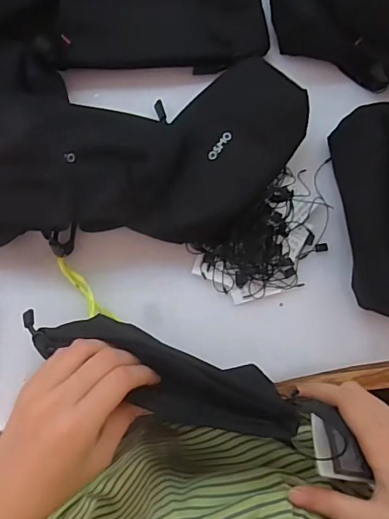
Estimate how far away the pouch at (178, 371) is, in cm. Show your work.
Opposite edges: (24, 326), (299, 417)
Real size: about 21.4 cm
Apparent size = sqrt((299 - 24)^2 + (417 - 326)^2) = 290 px
Focal length: about 460 px
Distance = focal length * real size / apparent size = 460 * 21.4 / 290 = 33.9 cm
